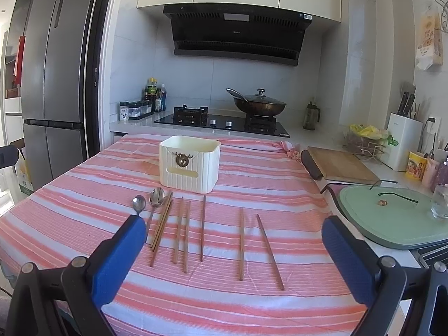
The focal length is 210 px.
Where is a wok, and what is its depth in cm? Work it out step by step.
Pixel: (254, 104)
Edge pixels: (234, 97), (285, 105)
Size in pixels = √((285 − 234)² + (105 − 97)²) = 52 px
True size ≈ 30.0 cm
Depth = focal length × true size ÷ size in pixels = 210 × 30.0 ÷ 52 = 121.2 cm
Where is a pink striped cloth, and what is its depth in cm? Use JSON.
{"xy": [202, 314], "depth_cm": 24.1}
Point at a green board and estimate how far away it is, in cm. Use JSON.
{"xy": [403, 225], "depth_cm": 35.5}
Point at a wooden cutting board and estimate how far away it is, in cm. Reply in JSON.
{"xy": [337, 165], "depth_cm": 69.3}
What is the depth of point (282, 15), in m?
1.01
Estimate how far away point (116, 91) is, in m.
1.07
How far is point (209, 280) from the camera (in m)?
0.31
